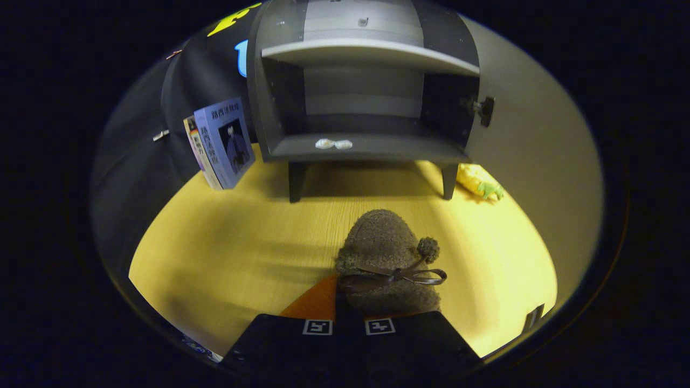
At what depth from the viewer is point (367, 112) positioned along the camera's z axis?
45.2 cm

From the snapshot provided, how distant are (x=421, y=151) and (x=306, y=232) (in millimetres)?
234

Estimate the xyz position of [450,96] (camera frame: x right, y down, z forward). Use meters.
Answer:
(0.212, -0.250, 0.261)

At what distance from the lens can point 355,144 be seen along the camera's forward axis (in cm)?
25.6

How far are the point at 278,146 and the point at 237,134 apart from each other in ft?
0.83

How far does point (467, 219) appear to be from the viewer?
28.9 cm

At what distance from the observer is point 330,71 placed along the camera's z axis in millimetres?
355

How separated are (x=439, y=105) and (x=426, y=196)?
26.0 centimetres

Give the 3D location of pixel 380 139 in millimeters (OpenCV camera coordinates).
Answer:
(53, -119, 277)

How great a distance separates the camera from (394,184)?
1.228 ft

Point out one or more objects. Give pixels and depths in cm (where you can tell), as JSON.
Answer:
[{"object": "hinge", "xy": [483, 109], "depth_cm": 16.9}, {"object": "yellow-green toy", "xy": [480, 182], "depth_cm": 29.5}, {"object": "fuzzy brown slipper", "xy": [385, 253]}, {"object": "shoe cabinet", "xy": [366, 102], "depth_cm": 43.0}, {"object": "yellow wood-grain floor", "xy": [226, 253], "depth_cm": 23.2}]

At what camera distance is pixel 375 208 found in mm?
318

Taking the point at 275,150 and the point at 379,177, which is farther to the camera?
the point at 379,177

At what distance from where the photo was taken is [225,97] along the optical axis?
1.374 ft

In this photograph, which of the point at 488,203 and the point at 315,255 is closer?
the point at 315,255

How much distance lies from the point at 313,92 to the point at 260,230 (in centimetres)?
43.6

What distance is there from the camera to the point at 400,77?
36.5 centimetres

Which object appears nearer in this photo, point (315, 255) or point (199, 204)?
point (315, 255)
